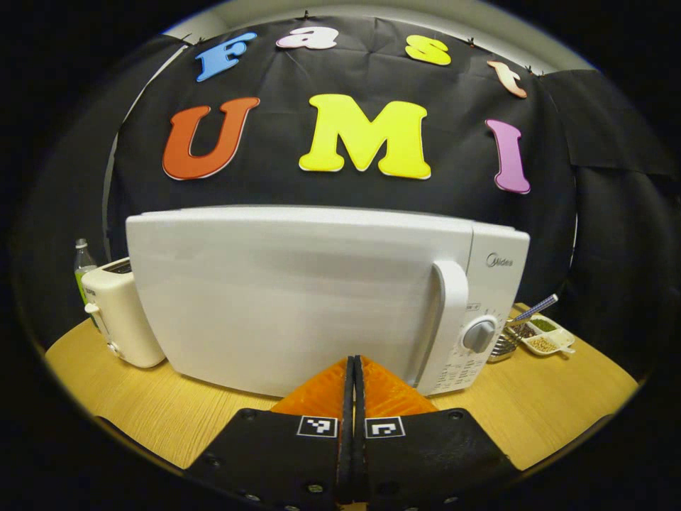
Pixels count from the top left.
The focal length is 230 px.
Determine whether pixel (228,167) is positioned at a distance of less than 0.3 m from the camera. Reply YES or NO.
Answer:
NO
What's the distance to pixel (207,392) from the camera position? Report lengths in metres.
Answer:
0.195 m
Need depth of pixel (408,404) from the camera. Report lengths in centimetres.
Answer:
8.0 cm
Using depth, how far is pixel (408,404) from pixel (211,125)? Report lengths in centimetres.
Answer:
76.4 cm
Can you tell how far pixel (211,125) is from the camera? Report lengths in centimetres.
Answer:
47.4 cm
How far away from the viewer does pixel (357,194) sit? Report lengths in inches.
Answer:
21.8 in
